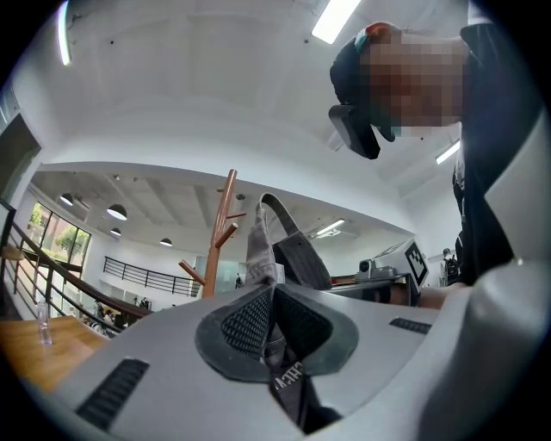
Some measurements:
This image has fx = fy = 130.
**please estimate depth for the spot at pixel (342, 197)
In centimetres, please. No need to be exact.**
161 cm

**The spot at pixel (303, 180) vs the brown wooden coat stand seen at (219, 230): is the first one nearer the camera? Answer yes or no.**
No

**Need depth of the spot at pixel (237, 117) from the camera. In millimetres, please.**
1523 mm

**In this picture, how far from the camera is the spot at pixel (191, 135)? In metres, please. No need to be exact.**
1.18 m

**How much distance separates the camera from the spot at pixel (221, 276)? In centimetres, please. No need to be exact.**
570 cm

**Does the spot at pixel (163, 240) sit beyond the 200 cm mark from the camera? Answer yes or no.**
Yes

